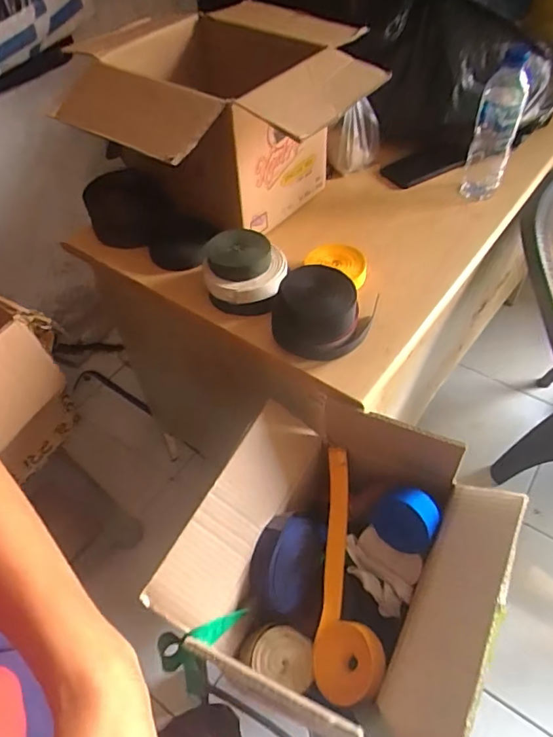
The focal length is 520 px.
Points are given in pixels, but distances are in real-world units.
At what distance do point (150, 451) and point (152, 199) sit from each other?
85.9cm

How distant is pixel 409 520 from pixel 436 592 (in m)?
0.085

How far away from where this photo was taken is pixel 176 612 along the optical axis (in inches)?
21.96

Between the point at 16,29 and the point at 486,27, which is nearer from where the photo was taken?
the point at 486,27

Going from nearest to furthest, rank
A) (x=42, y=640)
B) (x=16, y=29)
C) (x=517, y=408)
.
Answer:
(x=42, y=640) → (x=16, y=29) → (x=517, y=408)

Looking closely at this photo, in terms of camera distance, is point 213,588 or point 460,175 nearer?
point 213,588

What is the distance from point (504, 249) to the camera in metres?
1.255

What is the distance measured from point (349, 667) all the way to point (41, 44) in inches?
52.28

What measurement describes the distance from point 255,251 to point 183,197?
203 millimetres

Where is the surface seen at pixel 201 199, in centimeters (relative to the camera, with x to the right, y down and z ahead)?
(-11.9, -26.7, 81.9)

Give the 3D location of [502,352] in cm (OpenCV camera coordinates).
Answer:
(68.2, -4.8, 156.0)

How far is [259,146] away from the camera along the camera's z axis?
726 mm

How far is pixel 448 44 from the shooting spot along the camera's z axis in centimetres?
92.6

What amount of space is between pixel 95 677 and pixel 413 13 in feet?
3.553

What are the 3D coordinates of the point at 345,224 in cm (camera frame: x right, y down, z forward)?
(11.5, -24.1, 86.4)

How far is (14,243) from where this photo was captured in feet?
4.905

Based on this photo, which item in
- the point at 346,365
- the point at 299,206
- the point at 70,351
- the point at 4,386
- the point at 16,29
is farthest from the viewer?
the point at 70,351

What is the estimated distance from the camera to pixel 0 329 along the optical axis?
2.383ft

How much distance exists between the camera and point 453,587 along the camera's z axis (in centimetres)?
55.5

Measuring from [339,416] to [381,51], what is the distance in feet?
2.211

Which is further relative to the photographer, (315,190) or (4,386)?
(315,190)

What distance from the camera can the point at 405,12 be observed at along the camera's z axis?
920 millimetres

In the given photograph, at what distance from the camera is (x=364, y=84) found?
692 mm
